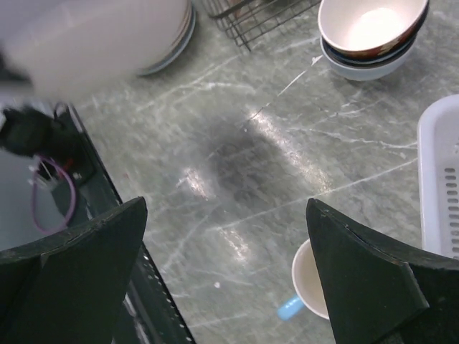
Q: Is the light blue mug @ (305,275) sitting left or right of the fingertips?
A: Right.
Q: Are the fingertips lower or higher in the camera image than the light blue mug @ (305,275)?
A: Higher.
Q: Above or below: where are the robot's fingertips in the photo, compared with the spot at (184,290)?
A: Above.
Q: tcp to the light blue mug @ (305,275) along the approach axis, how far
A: 0.024 metres.
